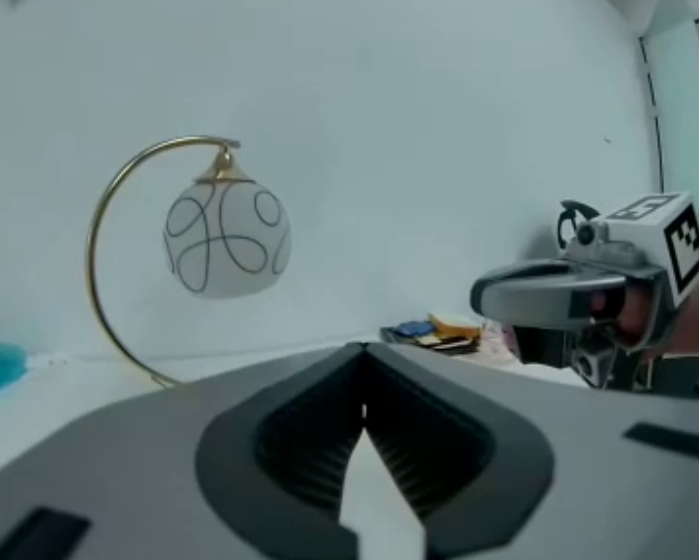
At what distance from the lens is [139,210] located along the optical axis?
20.71 inches

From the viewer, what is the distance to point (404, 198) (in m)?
0.722

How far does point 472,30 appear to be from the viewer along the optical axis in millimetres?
667

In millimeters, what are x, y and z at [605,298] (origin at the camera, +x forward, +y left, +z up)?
(164, -169, -22)

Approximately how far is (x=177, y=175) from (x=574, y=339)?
67.7 cm

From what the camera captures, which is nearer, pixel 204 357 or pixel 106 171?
pixel 106 171

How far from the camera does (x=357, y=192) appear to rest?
674 mm

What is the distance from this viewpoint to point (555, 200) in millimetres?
952

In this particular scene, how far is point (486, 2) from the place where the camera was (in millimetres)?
657

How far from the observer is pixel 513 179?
2.784 ft

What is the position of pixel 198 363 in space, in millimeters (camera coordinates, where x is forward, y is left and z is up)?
(622, 321, -191)

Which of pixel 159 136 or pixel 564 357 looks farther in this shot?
pixel 159 136

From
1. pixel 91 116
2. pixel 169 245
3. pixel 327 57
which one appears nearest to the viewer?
pixel 169 245

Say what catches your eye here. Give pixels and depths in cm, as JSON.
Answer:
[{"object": "lamp", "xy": [226, 237], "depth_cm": 24.6}]

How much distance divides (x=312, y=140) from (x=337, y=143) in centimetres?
6.2

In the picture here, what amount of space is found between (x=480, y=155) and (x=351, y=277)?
0.527 m

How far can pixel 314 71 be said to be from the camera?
56.1cm

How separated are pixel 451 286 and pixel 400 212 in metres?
0.279
